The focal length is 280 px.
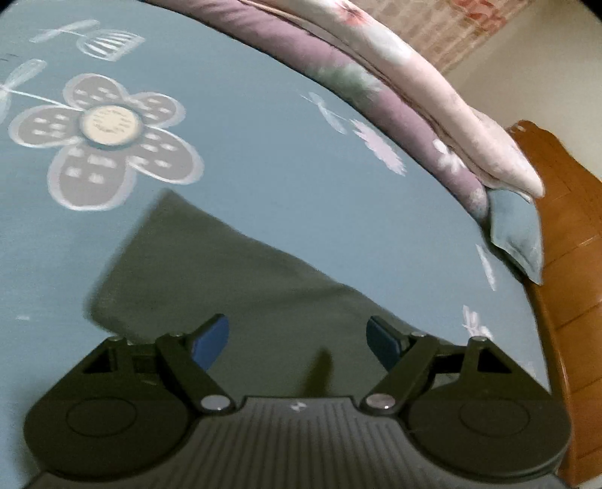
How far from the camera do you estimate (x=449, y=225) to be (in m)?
0.530

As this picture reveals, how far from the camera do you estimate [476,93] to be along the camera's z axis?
1694 mm

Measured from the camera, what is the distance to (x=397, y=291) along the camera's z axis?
0.277 m

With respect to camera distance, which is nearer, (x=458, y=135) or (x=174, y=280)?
(x=174, y=280)

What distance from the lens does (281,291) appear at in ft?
0.595

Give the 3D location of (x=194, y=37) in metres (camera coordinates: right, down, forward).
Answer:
(-0.177, -0.370, 0.348)

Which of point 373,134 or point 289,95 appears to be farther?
point 373,134

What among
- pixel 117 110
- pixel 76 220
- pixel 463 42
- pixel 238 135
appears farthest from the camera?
pixel 463 42

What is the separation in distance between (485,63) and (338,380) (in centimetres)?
267.5

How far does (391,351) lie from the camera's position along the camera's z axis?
0.361 feet

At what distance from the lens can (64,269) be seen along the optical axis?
109mm

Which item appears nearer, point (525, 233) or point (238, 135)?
point (238, 135)

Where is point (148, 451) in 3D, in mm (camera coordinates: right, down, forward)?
(-30, 40, 40)

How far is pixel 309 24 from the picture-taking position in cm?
45.4

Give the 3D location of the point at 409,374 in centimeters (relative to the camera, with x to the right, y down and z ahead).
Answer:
(3.3, 3.6, 7.4)

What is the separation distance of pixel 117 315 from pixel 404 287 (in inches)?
10.55

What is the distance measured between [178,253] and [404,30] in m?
2.273

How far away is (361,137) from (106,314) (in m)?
0.481

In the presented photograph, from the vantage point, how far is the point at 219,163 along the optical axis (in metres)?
0.221

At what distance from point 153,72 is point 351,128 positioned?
1.148ft

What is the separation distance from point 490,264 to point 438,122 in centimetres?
39.6

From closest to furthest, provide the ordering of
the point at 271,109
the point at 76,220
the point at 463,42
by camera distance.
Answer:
the point at 76,220 → the point at 271,109 → the point at 463,42

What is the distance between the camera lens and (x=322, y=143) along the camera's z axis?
1.178 feet
